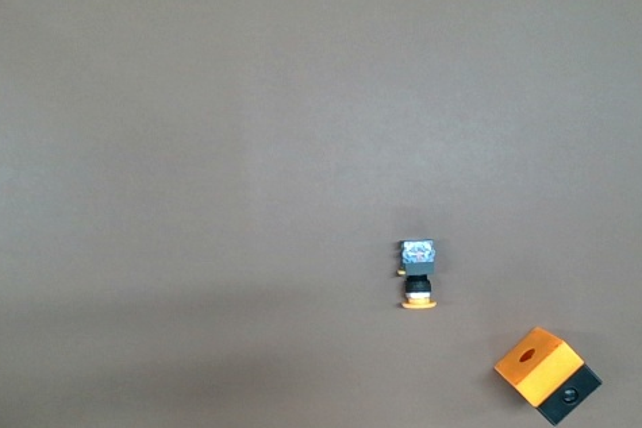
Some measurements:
**Question:** From this photo, how wide is the orange-yellow button near 542,361?
(A) 0.069 metres
(B) 0.128 metres
(C) 0.038 metres
**Answer:** (A) 0.069 metres

**Question:** i need the depth for the orange-yellow button near 542,361
(A) 2.412 metres
(B) 0.549 metres
(C) 5.056 metres
(D) 1.151 metres
**Answer:** (B) 0.549 metres

